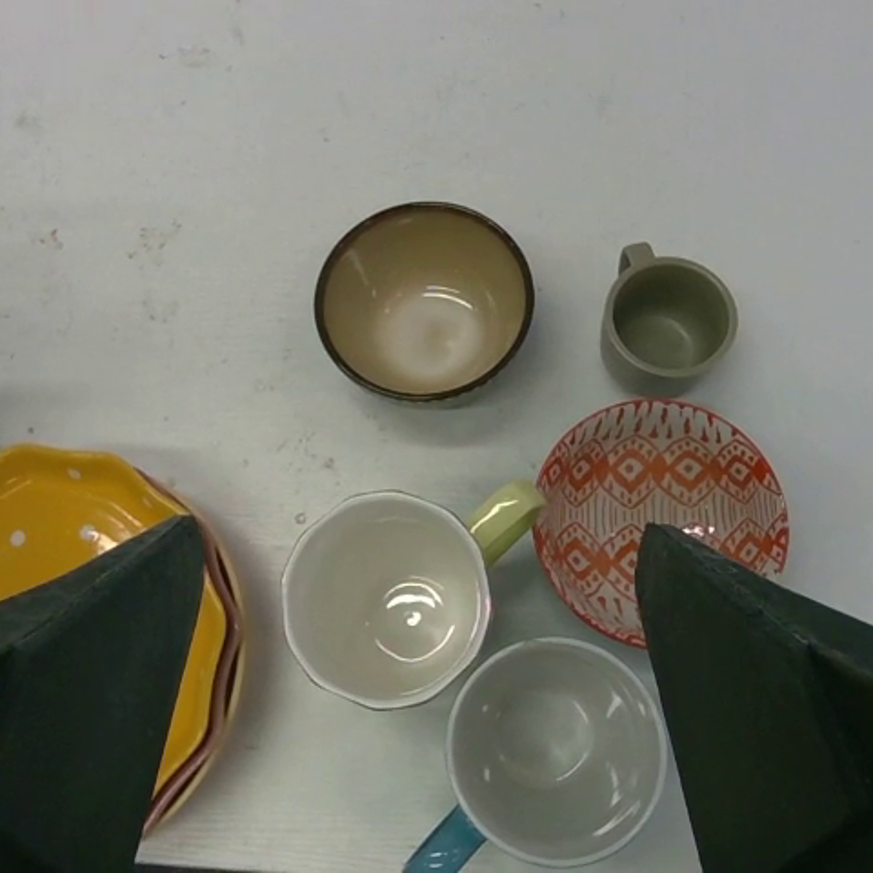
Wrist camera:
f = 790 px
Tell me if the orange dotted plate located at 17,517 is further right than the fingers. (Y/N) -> N
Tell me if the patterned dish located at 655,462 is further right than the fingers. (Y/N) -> Y
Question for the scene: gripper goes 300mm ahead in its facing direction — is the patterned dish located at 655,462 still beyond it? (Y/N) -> N
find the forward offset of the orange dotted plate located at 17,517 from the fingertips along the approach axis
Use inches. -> 5.5
